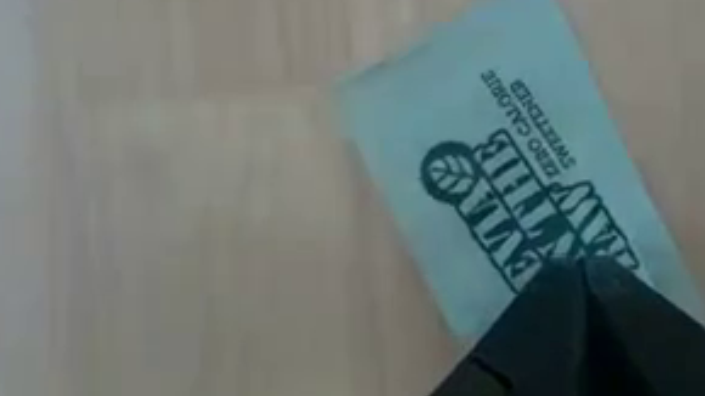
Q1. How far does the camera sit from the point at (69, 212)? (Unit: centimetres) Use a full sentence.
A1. Along the camera's viewing axis, the point at (69, 212) is 12.0 cm out.

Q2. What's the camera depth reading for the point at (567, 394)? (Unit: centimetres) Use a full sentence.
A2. The point at (567, 394) is at a depth of 6.6 cm.

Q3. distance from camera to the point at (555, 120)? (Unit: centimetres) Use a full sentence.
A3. The point at (555, 120) sits 10.6 cm from the camera.

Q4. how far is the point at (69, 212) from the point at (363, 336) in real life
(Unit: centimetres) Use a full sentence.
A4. The estimated distance from the point at (69, 212) to the point at (363, 336) is 4.6 cm.

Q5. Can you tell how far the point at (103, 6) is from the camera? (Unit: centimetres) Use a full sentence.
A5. From the viewpoint of this photo, the point at (103, 6) is 11.8 cm away.

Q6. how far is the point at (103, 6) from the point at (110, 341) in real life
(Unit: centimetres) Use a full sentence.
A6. Measured in 3D, the distance from the point at (110, 341) to the point at (103, 6) is 4.8 cm.

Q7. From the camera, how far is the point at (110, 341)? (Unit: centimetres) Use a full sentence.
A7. From where the picture was taken, the point at (110, 341) is about 12.0 cm away.

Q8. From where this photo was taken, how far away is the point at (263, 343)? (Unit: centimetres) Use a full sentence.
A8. The distance from the camera to the point at (263, 343) comes out to 11.6 cm.

